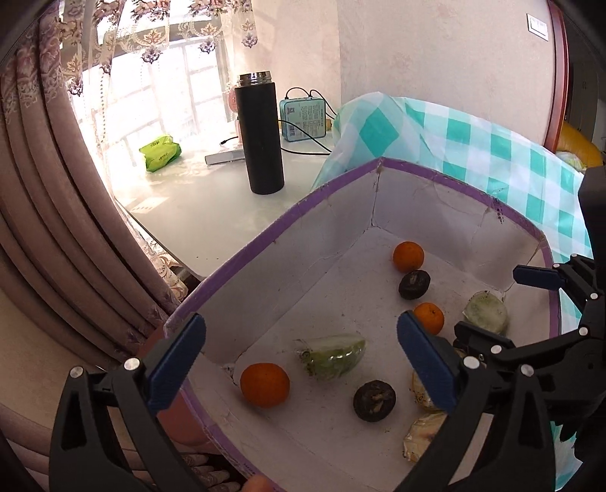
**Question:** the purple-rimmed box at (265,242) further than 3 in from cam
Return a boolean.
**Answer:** True

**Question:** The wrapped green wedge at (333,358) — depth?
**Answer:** I'd say 18.3 cm.

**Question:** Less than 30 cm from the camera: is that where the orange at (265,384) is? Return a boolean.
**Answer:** True

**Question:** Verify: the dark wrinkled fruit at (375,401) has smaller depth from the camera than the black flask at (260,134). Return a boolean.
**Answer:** True

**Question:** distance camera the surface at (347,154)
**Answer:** About 25.6 cm from the camera.

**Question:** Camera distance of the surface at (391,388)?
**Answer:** The surface at (391,388) sits about 17.3 cm away.

